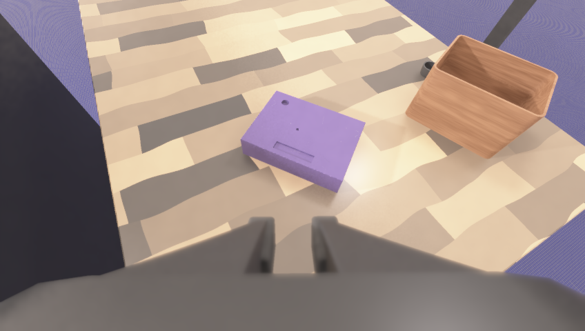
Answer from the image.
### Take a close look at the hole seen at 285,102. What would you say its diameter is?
0.5 inches.

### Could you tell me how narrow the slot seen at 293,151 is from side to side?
0.5 inches.

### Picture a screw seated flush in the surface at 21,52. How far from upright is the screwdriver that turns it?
90°.

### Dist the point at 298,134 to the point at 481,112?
10.9 inches.

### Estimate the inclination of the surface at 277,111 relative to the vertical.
90°.

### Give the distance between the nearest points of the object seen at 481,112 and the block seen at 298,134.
4.4 inches.

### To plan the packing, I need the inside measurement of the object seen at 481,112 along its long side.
6.0 inches.

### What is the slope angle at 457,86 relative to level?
90°.

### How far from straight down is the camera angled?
33°.

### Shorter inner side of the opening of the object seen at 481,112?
4.8 inches.

